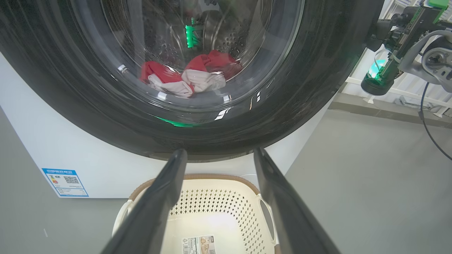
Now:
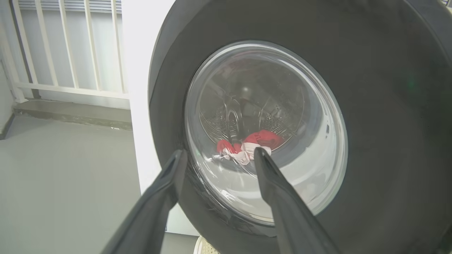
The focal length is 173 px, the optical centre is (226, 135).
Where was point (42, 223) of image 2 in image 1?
out of view
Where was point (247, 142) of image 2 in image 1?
[190, 69]
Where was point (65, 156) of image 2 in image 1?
out of view
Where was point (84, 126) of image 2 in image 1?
out of view
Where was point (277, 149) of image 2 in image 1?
[234, 78]
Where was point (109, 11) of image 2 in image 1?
out of view
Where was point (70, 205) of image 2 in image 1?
out of view
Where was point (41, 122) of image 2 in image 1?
out of view
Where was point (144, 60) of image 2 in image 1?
out of view
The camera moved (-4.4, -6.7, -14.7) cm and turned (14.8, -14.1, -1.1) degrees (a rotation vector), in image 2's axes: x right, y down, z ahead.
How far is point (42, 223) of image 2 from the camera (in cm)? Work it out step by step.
Match in image 1: out of view, so can't triangulate
Depth ~ 59.3 cm
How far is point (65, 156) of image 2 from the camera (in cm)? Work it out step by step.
Match in image 1: out of view, so can't triangulate
Depth ~ 95.2 cm
